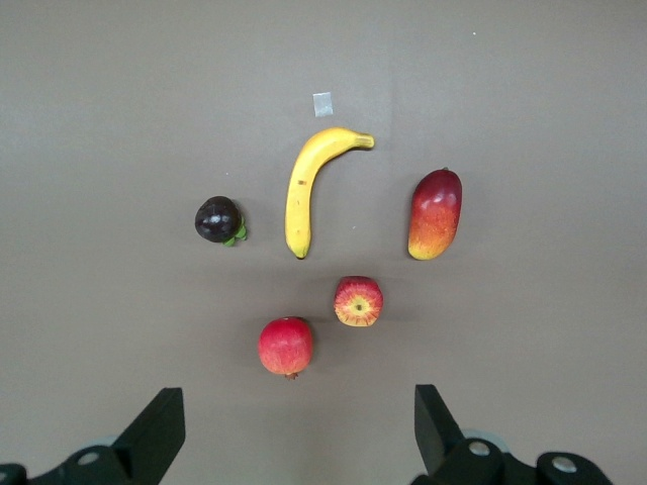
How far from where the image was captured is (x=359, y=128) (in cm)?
53.0

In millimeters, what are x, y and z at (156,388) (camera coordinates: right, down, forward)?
(-270, 224, 616)

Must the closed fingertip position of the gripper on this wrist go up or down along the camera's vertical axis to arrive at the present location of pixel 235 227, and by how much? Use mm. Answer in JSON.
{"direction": "up", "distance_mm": 88}

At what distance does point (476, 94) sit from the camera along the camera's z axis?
515 millimetres

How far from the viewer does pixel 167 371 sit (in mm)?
609

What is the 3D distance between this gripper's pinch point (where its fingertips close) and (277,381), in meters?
0.468

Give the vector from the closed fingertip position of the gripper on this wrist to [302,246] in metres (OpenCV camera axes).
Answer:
(-0.022, -0.063, 0.366)

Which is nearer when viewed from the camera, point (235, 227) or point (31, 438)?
point (235, 227)

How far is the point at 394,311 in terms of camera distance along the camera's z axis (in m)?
0.575

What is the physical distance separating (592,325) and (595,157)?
9.50 inches

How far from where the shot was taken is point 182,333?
597 millimetres

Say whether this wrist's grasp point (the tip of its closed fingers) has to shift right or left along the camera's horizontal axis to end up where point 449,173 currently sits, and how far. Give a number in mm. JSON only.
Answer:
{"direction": "right", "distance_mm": 165}

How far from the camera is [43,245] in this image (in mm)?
579

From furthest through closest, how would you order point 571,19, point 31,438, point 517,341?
point 31,438
point 517,341
point 571,19

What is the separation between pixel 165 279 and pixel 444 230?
0.404m

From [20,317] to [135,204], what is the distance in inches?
10.47

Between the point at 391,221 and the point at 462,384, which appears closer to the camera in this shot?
the point at 391,221

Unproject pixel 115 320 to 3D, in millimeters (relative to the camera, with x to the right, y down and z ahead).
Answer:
(-324, 114, 597)

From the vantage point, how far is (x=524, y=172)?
0.531 metres

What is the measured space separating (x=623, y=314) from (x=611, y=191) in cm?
18.1

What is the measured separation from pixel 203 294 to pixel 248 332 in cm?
8.8

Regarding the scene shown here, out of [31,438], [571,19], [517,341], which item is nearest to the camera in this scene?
[571,19]

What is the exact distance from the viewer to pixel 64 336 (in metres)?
0.606

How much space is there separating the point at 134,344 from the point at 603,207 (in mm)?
711

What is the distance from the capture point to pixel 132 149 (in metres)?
0.548

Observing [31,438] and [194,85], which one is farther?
[31,438]

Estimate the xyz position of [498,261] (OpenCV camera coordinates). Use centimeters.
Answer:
(24.5, 2.0, 55.5)
